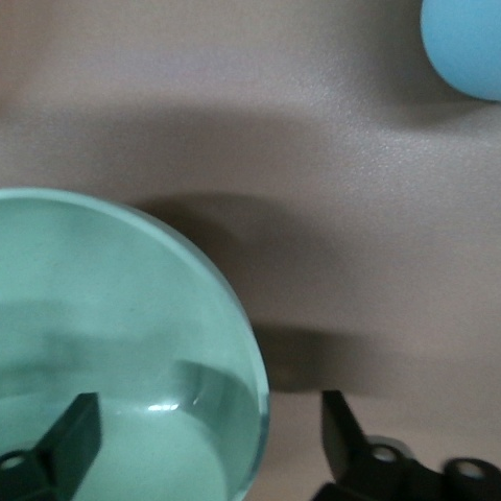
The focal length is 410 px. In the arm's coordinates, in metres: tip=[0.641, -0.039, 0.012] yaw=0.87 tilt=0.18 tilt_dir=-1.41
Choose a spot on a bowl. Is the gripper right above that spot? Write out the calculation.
Bowl: at (38, 324)
Where the gripper would land: (213, 393)
Offset right in the image ≈ -0.077 m
Offset up in the image ≈ 0.025 m
Image right, in the arm's axes = (cos(yaw), sin(yaw)) = (cos(0.87), sin(0.87)) = (0.645, 0.764)
Image up, in the arm's axes = (-sin(yaw), cos(yaw)) = (-0.764, 0.645)
Move = offset right * image right + offset up * image up = -0.077 * (0.645, 0.764) + 0.025 * (-0.764, 0.645) = (-0.069, -0.043) m
Goal = tip + move = (0.641, -0.039) + (-0.069, -0.043) = (0.572, -0.082) m
Length of the move = sqrt((-0.069)^2 + (-0.043)^2) = 0.081 m
Lined up (within 0.02 m)? 0.081 >= 0.02, so no
